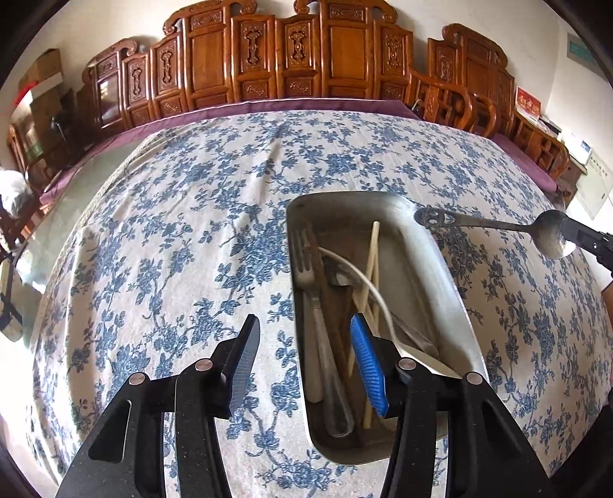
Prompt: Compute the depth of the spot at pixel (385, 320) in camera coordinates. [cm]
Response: around 18.8 cm

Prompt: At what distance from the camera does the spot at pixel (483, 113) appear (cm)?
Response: around 58.7 cm

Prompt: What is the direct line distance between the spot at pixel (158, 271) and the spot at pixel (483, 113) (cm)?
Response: around 110.6 cm

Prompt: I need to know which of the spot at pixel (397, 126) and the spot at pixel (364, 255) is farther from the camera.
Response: the spot at pixel (397, 126)

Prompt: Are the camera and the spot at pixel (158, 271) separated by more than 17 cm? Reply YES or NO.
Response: YES

